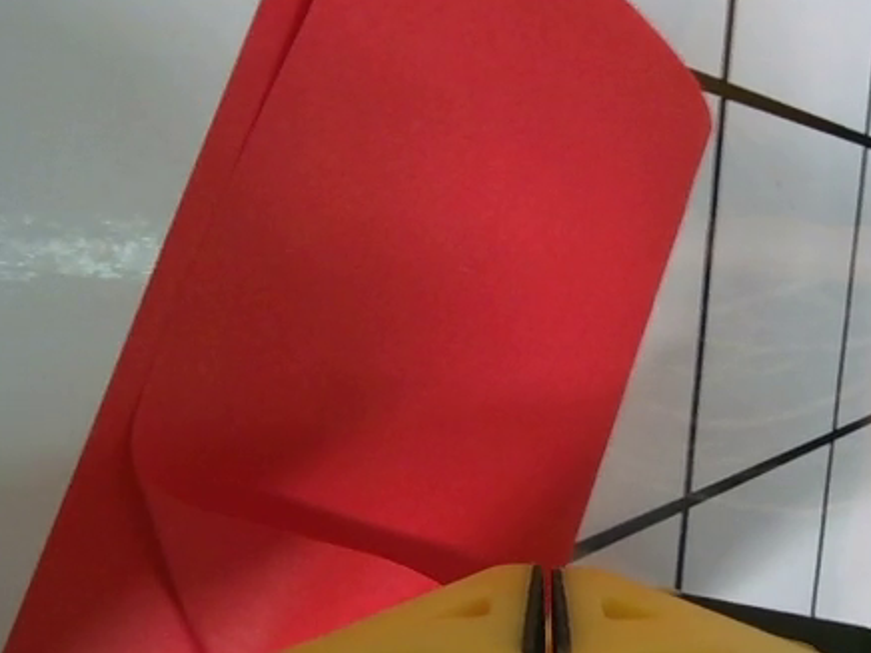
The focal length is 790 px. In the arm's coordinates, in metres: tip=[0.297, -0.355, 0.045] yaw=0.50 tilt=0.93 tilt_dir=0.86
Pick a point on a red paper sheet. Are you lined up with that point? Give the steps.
Red paper sheet: at (362, 400)
Going straight down, the gripper lands at: (352, 517)
Error right in the image ≈ 0.003 m
Error up in the image ≈ 0.018 m
Image right, in the arm's axes = (cos(yaw), sin(yaw)) = (cos(0.50), sin(0.50)) = (0.878, 0.479)
Image up, in the arm's axes = (-sin(yaw), cos(yaw)) = (-0.479, 0.878)
Move = error right × image right + error up × image up = 0.003 × (0.878, 0.479) + 0.018 × (-0.479, 0.878) = (-0.006, 0.017) m
Goal = tip + move = (0.297, -0.355) + (-0.006, 0.017) = (0.291, -0.338) m
Length of the move = √((-0.006)² + 0.017²) = 0.018 m
Lined up (within 0.02 m)? 0.018 < 0.02, so yes
